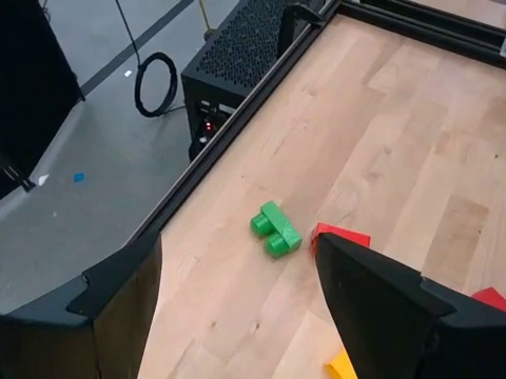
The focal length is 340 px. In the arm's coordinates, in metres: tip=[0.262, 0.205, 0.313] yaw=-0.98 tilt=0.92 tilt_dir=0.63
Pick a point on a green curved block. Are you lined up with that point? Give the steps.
Green curved block: pixel (269, 224)
Where the gripper would land, going straight down: (234, 364)
Gap right in the image ≈ 0.049 m
Gap up in the image ≈ 0.155 m
Image right, in the arm's axes = (cos(yaw), sin(yaw)) = (cos(-0.98), sin(-0.98)) = (0.557, -0.830)
Image up, in the arm's axes = (-sin(yaw), cos(yaw)) = (0.830, 0.557)
Move = gap right · image right + gap up · image up = 0.049 · (0.557, -0.830) + 0.155 · (0.830, 0.557) = (0.156, 0.046) m
Goal = tip + move = (0.262, 0.205) + (0.156, 0.046) = (0.418, 0.251) m
Length of the move = √(0.156² + 0.046²) = 0.163 m
Lined up (within 0.02 m)? 0.163 ≥ 0.02, so no
